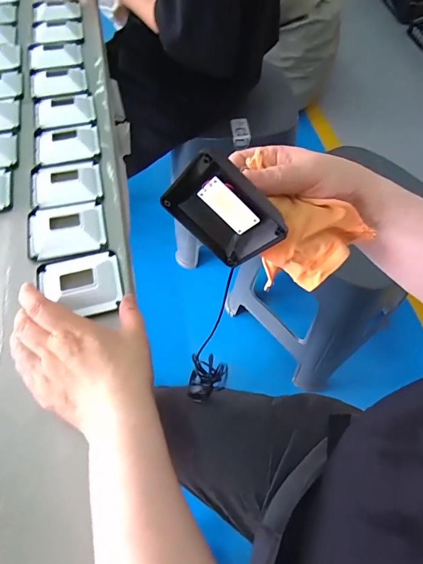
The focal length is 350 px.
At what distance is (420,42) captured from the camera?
2.027m

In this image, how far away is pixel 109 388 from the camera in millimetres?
244

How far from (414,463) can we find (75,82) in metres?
0.573

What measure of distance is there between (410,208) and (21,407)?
36.4 centimetres

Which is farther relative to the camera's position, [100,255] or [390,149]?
[390,149]

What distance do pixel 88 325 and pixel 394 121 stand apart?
221.6 cm

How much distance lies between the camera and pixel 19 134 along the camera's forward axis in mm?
448

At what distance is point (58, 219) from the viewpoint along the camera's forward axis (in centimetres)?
36.4

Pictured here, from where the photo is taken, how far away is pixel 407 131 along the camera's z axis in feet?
6.348

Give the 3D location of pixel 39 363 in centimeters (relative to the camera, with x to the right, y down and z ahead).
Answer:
(-13.3, 6.3, 26.9)

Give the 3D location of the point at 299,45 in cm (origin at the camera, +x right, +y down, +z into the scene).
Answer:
(34.9, -93.7, 140.7)

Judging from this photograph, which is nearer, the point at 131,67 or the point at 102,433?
the point at 102,433

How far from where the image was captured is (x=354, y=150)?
843 mm

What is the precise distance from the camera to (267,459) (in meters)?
0.412

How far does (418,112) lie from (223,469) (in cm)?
216.7

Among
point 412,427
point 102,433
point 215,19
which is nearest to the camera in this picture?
point 412,427

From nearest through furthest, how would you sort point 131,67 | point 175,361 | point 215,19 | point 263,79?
point 215,19, point 131,67, point 263,79, point 175,361

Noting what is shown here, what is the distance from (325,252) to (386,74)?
2.007 m

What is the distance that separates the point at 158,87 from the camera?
781 millimetres

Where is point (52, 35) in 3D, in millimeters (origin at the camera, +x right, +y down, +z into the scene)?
(-250, -387, 554)

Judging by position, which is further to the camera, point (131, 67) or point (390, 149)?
point (390, 149)

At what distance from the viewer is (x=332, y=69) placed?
1.637m

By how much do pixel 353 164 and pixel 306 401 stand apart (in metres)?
0.304
